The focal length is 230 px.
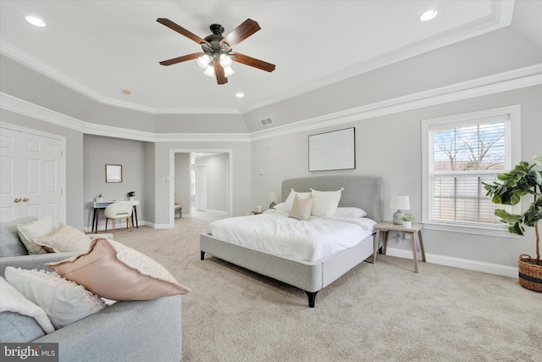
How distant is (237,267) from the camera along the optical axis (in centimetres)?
323

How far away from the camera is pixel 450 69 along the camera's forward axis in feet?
9.71

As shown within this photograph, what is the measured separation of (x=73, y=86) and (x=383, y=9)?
4734 millimetres

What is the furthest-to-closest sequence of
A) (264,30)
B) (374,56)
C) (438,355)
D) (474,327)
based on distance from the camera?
(374,56), (264,30), (474,327), (438,355)

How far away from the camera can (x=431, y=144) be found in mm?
3434

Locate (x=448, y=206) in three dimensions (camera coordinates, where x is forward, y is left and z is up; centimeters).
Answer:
(335, -257, -37)

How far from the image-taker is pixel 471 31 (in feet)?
8.40

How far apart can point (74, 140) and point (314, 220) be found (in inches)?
201

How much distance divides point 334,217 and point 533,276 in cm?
217

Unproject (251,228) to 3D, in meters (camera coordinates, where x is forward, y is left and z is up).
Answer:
(2.91, 0.24, -0.60)

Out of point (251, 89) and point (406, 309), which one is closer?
point (406, 309)

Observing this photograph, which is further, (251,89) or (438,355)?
(251,89)

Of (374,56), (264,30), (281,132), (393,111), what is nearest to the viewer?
(264,30)

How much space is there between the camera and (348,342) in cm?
172

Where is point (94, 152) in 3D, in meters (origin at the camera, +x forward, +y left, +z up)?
(5.77, 4.40, 0.72)

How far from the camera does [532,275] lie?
8.00 ft

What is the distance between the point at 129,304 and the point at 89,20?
9.58 ft

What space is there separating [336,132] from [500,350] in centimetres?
347

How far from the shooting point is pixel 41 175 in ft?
13.5

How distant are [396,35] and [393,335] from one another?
3054 mm

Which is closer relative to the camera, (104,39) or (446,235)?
(104,39)

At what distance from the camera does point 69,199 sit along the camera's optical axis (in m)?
4.71

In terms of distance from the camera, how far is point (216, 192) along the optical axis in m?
9.25
